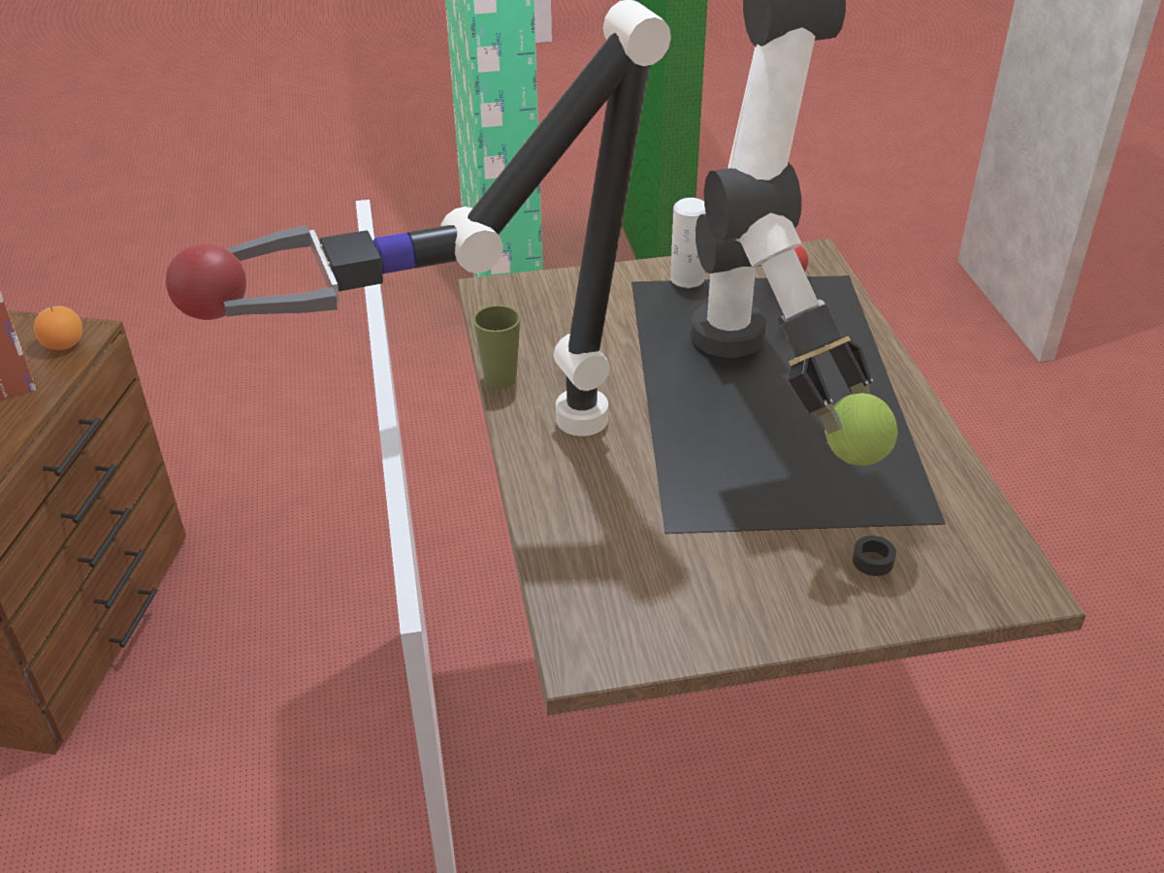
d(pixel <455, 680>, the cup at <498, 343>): 0.90 meters.
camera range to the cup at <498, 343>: 1.66 meters.
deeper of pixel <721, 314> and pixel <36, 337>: Pixel <36, 337>.
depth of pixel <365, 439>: 2.88 meters.
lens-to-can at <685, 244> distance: 1.86 meters.
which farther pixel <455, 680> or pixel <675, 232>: Pixel <455, 680>.
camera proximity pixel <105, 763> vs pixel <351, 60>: Pixel <105, 763>.
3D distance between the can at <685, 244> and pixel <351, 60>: 3.13 meters.
